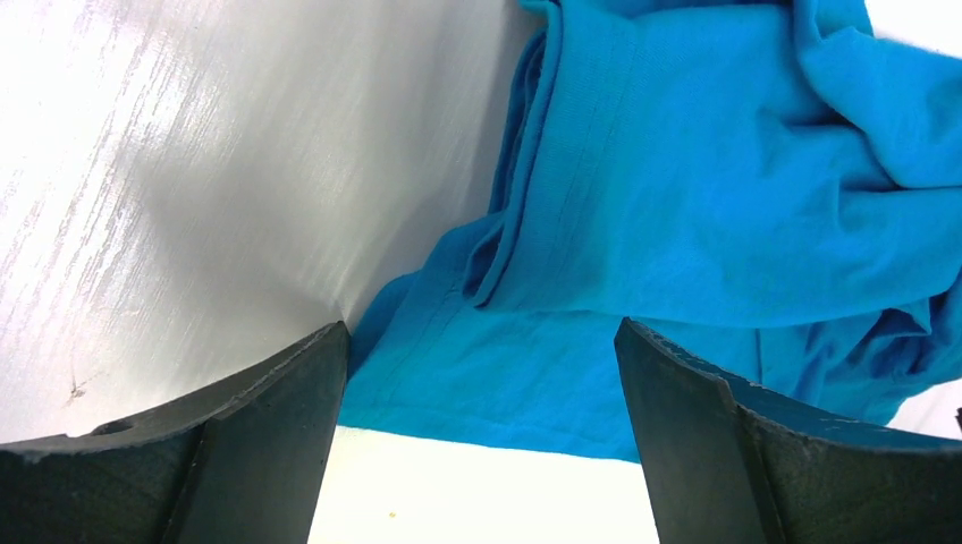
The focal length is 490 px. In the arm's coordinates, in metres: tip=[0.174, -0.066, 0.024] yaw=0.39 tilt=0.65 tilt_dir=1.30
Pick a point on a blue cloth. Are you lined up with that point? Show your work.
Blue cloth: at (726, 195)
Spot straight below the gripper: (461, 312)
Offset right in the picture ≈ 0.116 m
Offset up in the picture ≈ 0.028 m
Picture right, in the arm's axes = (cos(yaw), sin(yaw)) = (cos(0.39), sin(0.39)) = (0.925, 0.380)
Picture up, in the arm's axes = (-sin(yaw), cos(yaw)) = (-0.380, 0.925)
Move = offset right * picture right + offset up * picture up = 0.116 * (0.925, 0.380) + 0.028 * (-0.380, 0.925) = (0.097, 0.070) m
New position = tip + move = (0.174, -0.066) + (0.097, 0.070) = (0.271, 0.004) m
Length of the move = sqrt(0.097^2 + 0.070^2) = 0.120 m
Lined up (within 0.02 m)? 0.120 >= 0.02, so no
